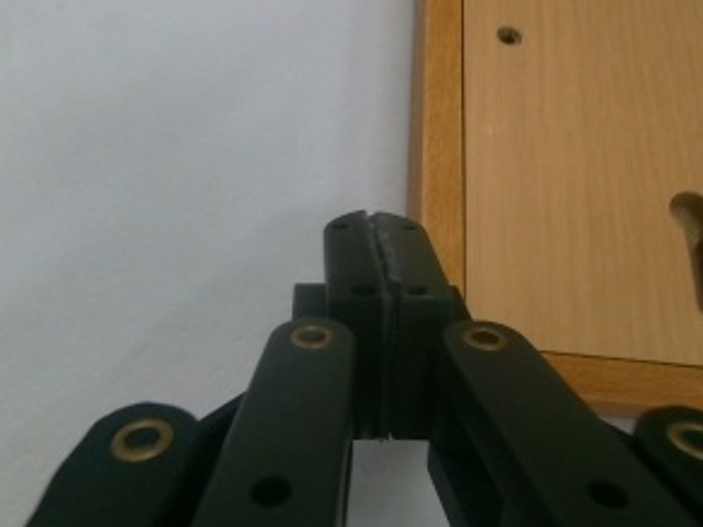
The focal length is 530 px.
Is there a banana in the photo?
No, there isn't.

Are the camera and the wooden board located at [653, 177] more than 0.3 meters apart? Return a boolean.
false

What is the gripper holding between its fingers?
Nothing; the fingers are closed together.

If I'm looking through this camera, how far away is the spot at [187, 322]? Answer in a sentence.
The estimated depth of the spot at [187, 322] from the camera is 0.118 meters.

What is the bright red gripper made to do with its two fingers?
The gripper is black, not red.

